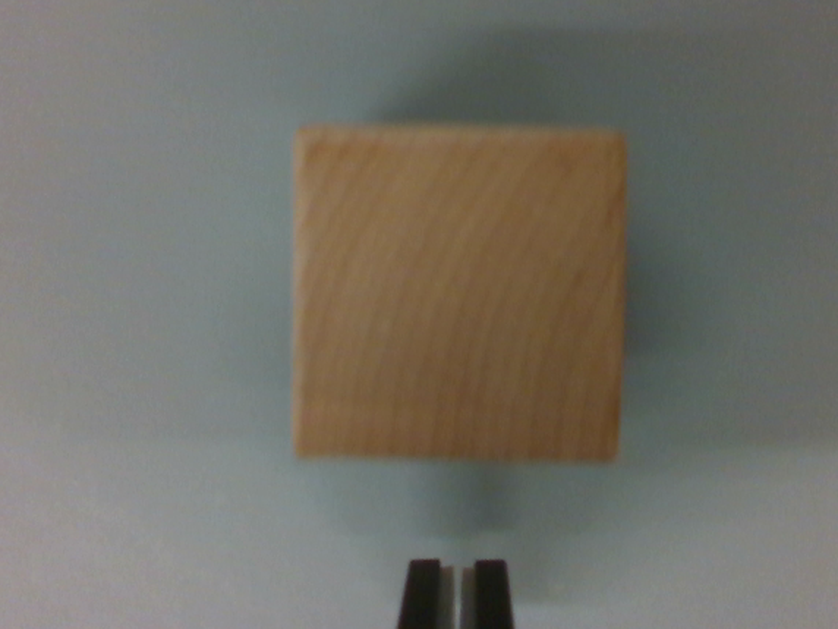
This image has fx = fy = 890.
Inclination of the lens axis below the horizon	83°
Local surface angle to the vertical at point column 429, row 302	89°
